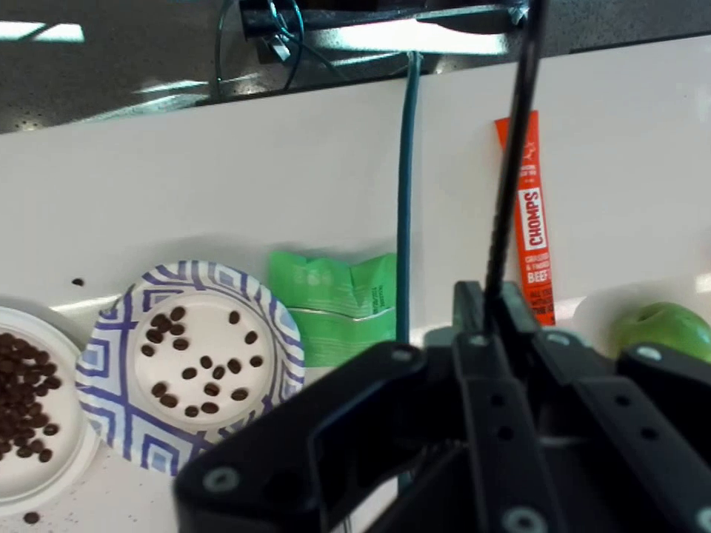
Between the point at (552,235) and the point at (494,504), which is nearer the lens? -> The point at (494,504)
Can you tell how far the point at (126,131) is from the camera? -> Roughly 15.2 inches
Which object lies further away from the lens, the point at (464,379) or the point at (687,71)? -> The point at (687,71)
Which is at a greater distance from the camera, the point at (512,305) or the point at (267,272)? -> The point at (267,272)
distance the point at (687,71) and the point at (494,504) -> Roughly 17.7 inches
